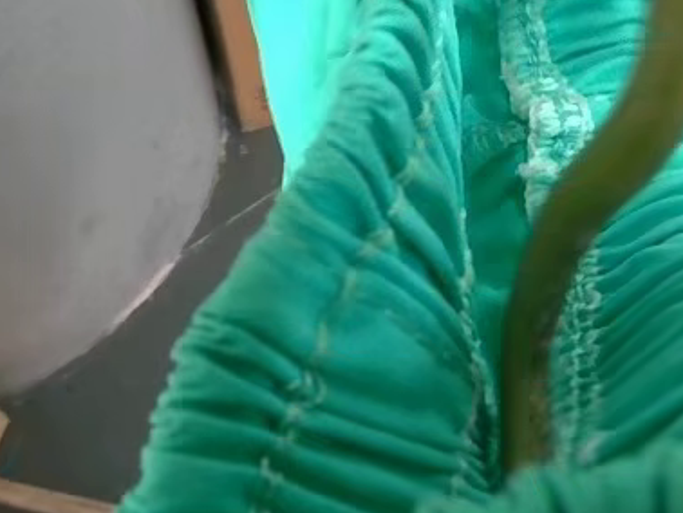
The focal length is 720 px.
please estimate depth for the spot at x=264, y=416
about 76 millimeters
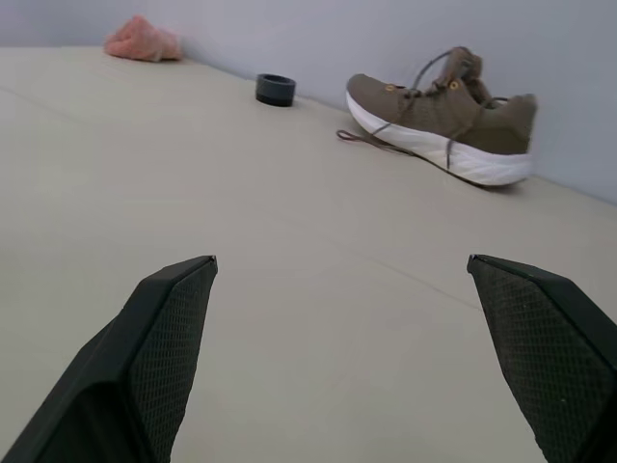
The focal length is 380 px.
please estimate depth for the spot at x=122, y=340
about 62 millimeters
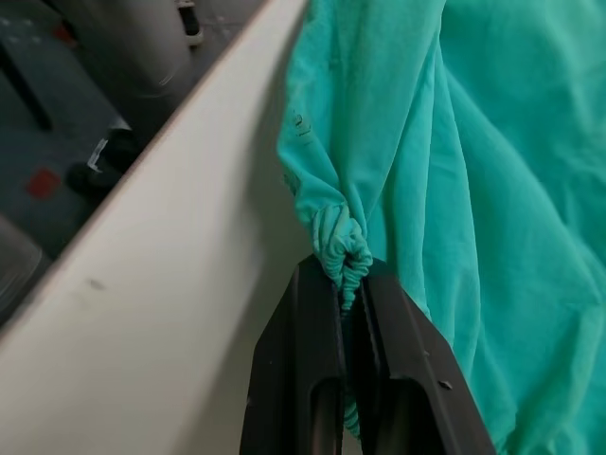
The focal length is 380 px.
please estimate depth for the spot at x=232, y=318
about 111 millimeters
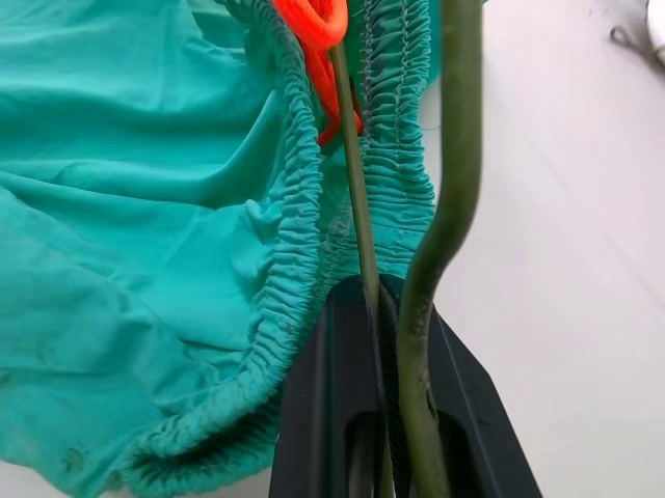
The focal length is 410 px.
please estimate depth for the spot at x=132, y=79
about 188 millimeters
